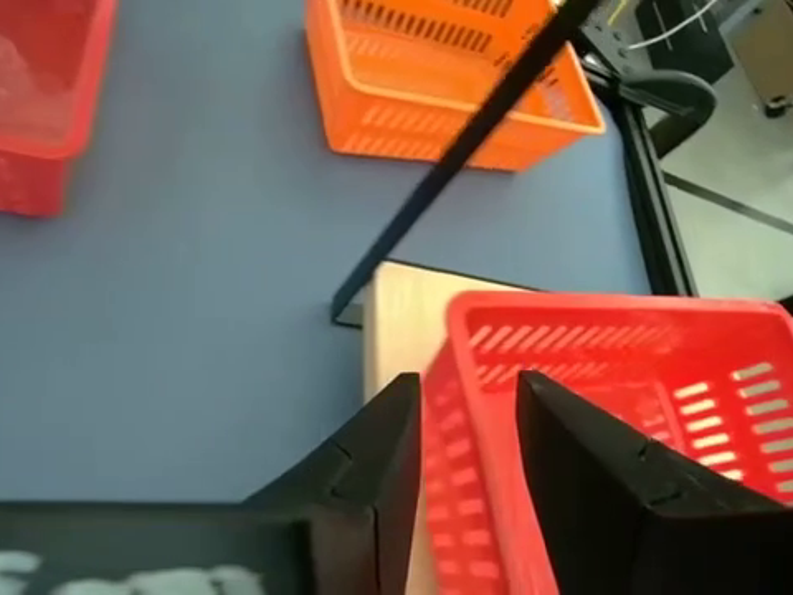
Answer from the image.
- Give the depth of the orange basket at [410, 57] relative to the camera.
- 33.2 centimeters
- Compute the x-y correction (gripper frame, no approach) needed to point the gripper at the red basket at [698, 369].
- right 10.8 centimeters and down 5.1 centimeters
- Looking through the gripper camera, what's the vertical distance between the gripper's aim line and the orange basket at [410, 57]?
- up 8.0 centimeters
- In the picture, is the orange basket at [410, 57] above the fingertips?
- yes
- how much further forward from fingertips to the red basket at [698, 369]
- 10.5 centimeters
